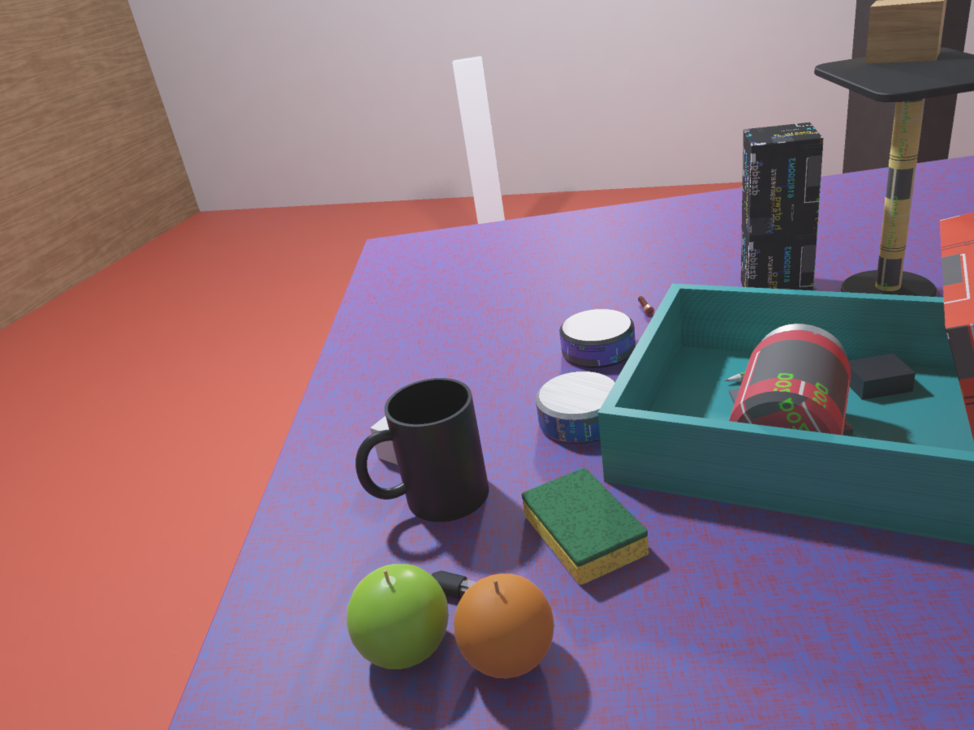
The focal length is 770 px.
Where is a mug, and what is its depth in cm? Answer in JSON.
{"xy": [432, 450], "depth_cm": 63.7}
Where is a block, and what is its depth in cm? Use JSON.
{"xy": [881, 376], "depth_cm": 72.7}
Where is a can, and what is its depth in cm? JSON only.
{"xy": [572, 406], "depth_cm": 73.9}
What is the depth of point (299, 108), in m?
4.45
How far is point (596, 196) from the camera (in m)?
4.11
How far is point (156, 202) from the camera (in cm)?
464.8
